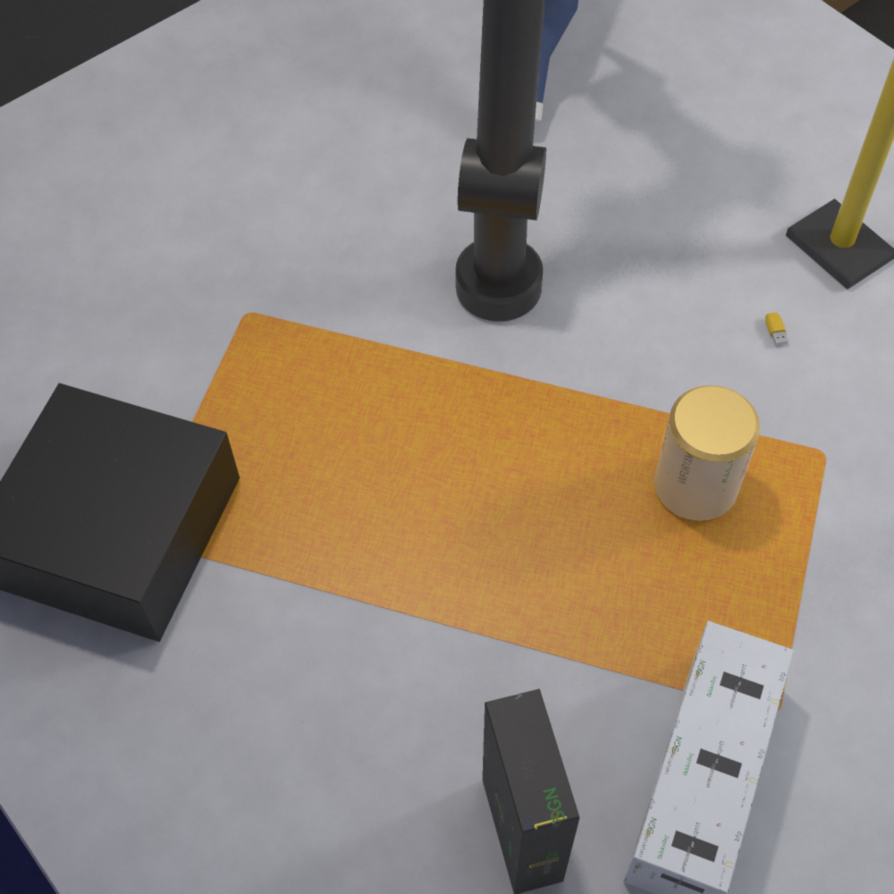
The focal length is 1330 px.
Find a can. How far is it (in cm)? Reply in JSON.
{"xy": [705, 452], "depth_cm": 107.1}
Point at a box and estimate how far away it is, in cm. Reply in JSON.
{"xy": [527, 791], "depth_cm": 86.6}
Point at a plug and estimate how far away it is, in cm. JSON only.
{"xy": [776, 328], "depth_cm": 125.9}
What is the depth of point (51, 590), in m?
1.09
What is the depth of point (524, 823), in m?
0.85
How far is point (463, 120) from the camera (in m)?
1.42
